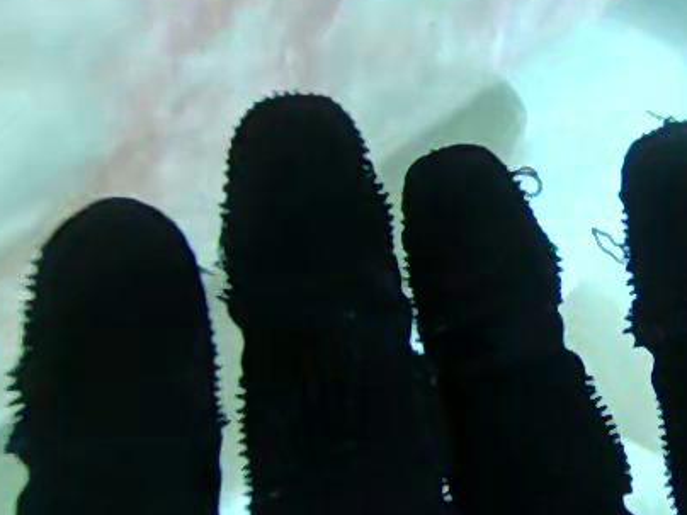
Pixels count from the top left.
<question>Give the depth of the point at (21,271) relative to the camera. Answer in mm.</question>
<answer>380mm</answer>
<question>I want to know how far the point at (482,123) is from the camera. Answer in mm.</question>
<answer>597mm</answer>
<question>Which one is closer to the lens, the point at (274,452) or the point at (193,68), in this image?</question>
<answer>the point at (274,452)</answer>
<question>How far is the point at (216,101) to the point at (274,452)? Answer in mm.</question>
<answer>293mm</answer>
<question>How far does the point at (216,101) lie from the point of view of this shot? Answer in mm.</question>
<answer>378mm</answer>
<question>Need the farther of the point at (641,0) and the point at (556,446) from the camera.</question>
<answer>the point at (641,0)</answer>
